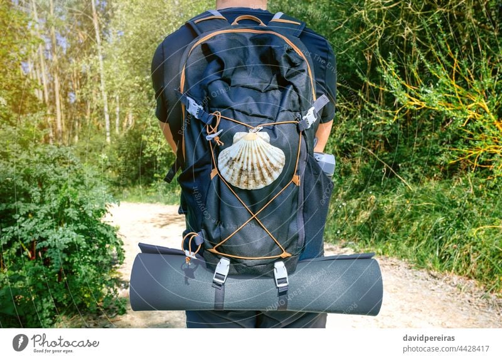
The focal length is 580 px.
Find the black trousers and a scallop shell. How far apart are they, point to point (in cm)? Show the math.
Black trousers: pixel (254, 319), depth ≈ 135.6 cm
Scallop shell: pixel (251, 161), depth ≈ 121.1 cm
Offset in the image plane ≈ 36.5 cm
Depth offset = 135.6 − 121.1 = 14.5 cm
Distance = √(offset in the image plane² + depth offset²) = √(36.5² + 14.5²) = 39.3 cm
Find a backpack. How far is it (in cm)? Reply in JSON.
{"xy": [249, 146], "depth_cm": 120.9}
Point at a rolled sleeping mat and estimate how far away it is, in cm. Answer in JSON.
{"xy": [253, 291], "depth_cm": 129.3}
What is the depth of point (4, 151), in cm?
197.9
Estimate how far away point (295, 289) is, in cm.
131.6
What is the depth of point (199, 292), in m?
1.303
